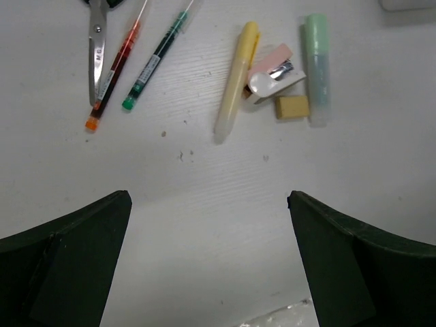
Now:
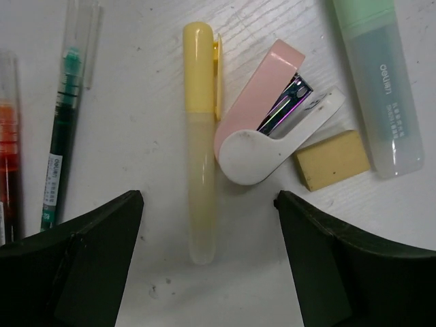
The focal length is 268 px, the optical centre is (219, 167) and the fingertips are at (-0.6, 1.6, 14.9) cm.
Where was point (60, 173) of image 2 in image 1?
[155, 66]
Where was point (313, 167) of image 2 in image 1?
[285, 105]
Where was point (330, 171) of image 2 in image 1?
[292, 109]
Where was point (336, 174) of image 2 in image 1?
[295, 111]
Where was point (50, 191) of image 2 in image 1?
[146, 74]
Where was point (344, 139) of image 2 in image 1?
[300, 98]
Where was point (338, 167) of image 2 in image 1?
[296, 109]
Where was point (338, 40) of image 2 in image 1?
[304, 53]
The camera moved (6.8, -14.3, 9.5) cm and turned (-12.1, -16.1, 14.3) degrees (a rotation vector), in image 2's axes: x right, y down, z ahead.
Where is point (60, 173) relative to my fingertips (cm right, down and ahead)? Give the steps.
Same point in image 1: (155, 66)
Lens distortion: small
Without the rotation = (155, 66) rotated by (12.1, 16.1, -14.3) degrees = (197, 13)
Disparity in y = 13 - 173 = -160 px
Pixels from centre = 13 - 167 = -154 px
Depth = (focal length * move down - pixels from centre * move ahead) / disparity = (268 * (-14.3) - (-154) * 9.5) / (-160) = (-3832.4 - (-1463)) / (-160) = -2369.4 / (-160) = 14.8 cm
Right of the camera = (x - centre x) * depth / focal length = (60 - 219) * 14.8 / 268 = -8.8 cm
Down from the camera = (y - centre y) * depth / focal length = (173 - 167) * 14.8 / 268 = 0.3 cm
Offset = (right, down, depth) - fingertips = (-8.8, 0.3, 14.8) - (-0.6, 1.6, 14.9) = (-8.2, -1.3, -0.1) cm
Would closing now pinch that exact spot? no
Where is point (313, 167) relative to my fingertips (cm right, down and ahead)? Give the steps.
Same point in image 1: (285, 105)
Lens distortion: small
Without the rotation = (285, 105) rotated by (12.1, 16.1, -14.3) degrees = (353, 1)
Disparity in y = 1 - 167 = -166 px
Pixels from centre = 1 - 167 = -166 px
Depth = (focal length * move down - pixels from centre * move ahead) / disparity = (268 * (-14.3) - (-166) * 9.5) / (-166) = (-3832.4 - (-1577)) / (-166) = -2255.4 / (-166) = 13.6 cm
Right of the camera = (x - centre x) * depth / focal length = (313 - 219) * 13.6 / 268 = 4.8 cm
Down from the camera = (y - centre y) * depth / focal length = (167 - 167) * 13.6 / 268 = 0.0 cm
Offset = (right, down, depth) - fingertips = (4.8, 0.0, 13.6) - (-0.6, 1.6, 14.9) = (5.4, -1.6, -1.3) cm
Would closing now pinch that exact spot? no
